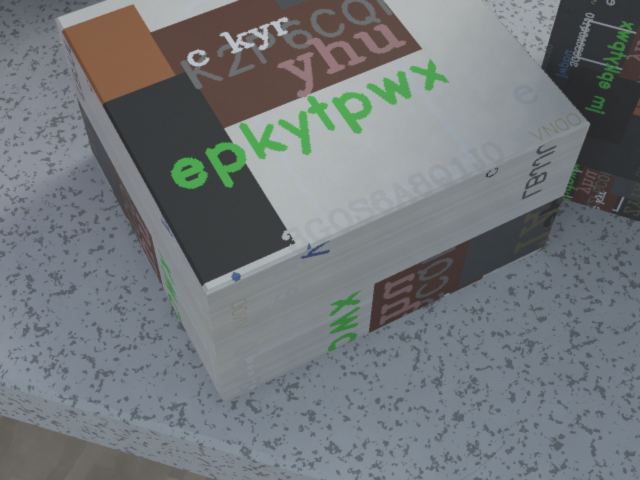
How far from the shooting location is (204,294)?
0.234 m

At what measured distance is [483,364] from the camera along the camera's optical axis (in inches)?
11.46

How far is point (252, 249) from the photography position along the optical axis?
238 mm

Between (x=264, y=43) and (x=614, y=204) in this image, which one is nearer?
(x=264, y=43)

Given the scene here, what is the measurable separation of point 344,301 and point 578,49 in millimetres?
92

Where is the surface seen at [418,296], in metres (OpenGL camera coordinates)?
(0.028, -0.016, -0.292)

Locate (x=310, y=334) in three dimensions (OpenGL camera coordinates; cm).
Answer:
(-0.3, -2.6, -27.6)

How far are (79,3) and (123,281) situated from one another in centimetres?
12.0

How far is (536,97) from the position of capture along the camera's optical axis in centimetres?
26.5

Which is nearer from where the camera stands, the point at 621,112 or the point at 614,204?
the point at 621,112

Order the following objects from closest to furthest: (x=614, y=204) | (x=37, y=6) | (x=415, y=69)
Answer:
(x=415, y=69), (x=614, y=204), (x=37, y=6)

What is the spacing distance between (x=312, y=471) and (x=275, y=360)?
0.103ft

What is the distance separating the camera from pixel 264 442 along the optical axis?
0.277 metres

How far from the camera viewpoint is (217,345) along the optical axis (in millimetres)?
254

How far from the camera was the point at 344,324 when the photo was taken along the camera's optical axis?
11.10 inches

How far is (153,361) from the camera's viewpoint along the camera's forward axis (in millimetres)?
290

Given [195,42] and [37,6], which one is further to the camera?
[37,6]

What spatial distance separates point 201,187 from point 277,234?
23mm

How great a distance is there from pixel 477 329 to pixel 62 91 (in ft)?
0.530

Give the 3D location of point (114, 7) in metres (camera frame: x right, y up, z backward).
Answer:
(-0.057, 0.064, -0.280)

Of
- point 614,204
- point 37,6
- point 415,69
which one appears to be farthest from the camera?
point 37,6

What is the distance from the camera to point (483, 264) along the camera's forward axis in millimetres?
298

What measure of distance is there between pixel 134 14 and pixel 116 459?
3.007 feet
